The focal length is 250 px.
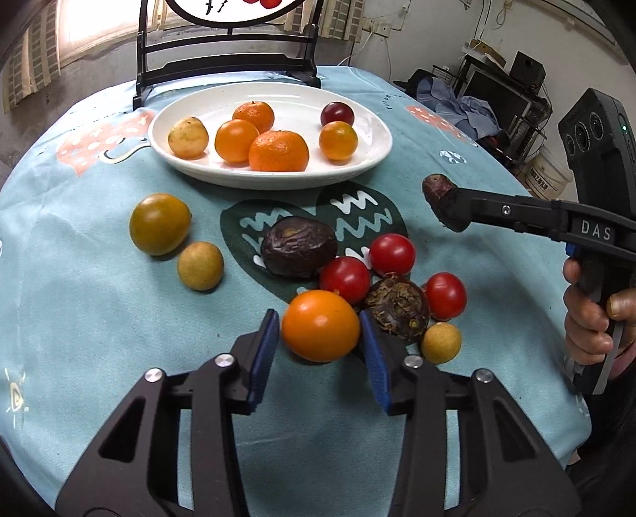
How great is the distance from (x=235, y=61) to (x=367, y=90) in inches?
11.22

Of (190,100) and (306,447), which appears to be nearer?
(306,447)

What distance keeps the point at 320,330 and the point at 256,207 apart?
0.11 metres

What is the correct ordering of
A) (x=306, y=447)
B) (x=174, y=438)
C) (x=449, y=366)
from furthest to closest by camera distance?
1. (x=449, y=366)
2. (x=306, y=447)
3. (x=174, y=438)

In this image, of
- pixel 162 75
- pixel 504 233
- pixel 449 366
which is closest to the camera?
pixel 449 366

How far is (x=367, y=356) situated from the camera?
100mm

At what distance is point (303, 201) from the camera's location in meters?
0.19

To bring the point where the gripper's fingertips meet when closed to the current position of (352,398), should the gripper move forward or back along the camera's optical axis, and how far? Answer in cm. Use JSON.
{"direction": "back", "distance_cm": 2.2}

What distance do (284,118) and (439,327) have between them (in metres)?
0.28

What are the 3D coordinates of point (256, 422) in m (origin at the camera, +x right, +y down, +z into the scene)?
(-0.029, 0.080, 0.092)

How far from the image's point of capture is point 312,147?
236mm

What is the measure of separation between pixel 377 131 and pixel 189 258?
9.33 inches

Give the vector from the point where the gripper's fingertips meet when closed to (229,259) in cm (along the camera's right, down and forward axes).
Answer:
(-5.6, -3.0, 1.6)

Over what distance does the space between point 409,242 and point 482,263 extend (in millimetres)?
103

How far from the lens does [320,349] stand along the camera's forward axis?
101mm

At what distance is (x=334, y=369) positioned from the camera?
11.7 centimetres

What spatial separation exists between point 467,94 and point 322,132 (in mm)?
1568

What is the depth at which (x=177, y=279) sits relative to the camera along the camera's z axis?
128 millimetres

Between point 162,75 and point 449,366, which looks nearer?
point 449,366

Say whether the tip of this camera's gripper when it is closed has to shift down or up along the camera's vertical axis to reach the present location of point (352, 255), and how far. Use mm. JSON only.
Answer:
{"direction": "up", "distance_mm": 33}

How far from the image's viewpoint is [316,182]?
16.7 cm

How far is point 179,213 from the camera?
12.9cm

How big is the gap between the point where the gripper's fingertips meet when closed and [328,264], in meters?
0.03

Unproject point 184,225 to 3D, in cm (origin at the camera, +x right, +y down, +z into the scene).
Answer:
(-8.2, -1.6, 13.3)

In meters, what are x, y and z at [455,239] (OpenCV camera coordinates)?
(0.127, -0.012, 0.201)

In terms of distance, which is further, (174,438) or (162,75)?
(162,75)

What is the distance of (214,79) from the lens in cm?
37.7
